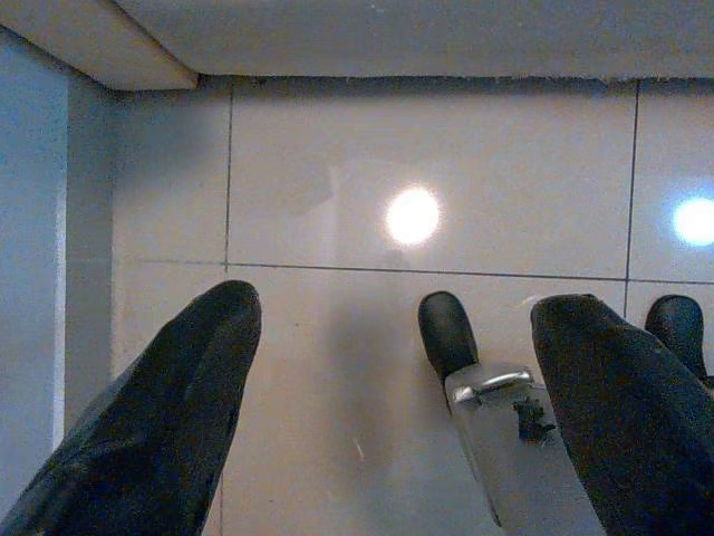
1. How much further away from here is point x=32, y=68 than point x=220, y=415?
43.0 cm
2. What's the depth to point x=656, y=78?
59.7 cm
3. What's the depth to point x=420, y=338?
64.4 cm
4. Could you work out the distance between point x=656, y=78 and point x=32, y=68?
75.8 cm
